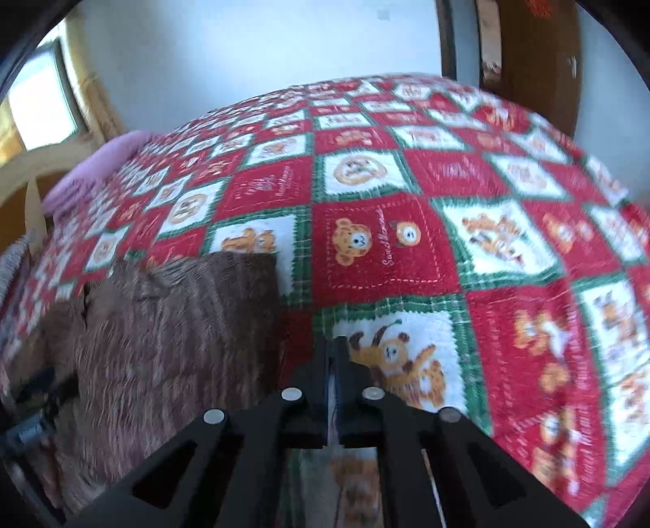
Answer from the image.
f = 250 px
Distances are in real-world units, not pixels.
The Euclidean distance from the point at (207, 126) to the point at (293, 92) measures 308 millimeters.
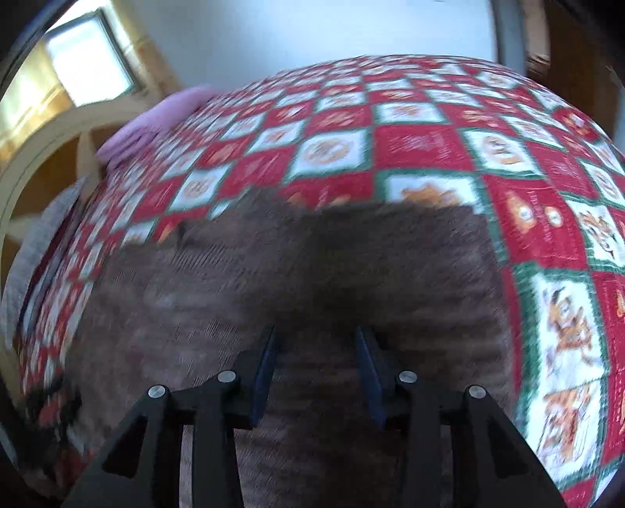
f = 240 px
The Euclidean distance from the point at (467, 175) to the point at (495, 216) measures 50 millimeters.
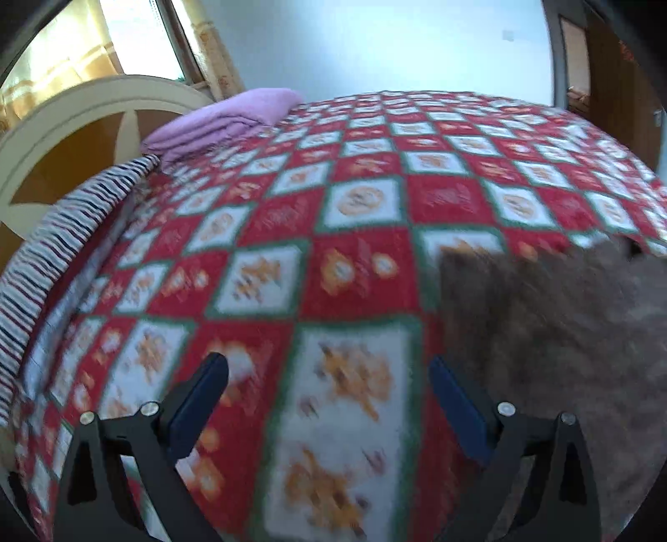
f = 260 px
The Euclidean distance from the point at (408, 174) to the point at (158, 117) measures 1120 millimeters.
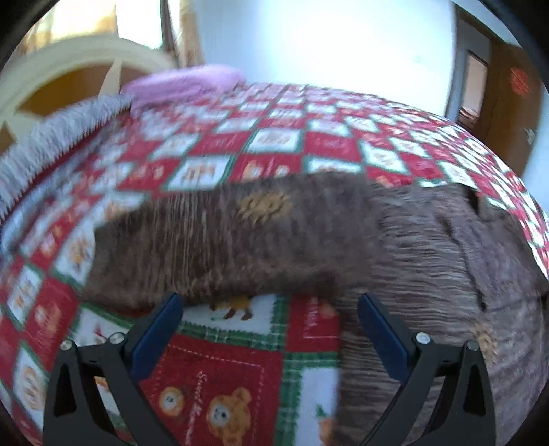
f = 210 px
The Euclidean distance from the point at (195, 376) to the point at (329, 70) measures 1949 millimeters.
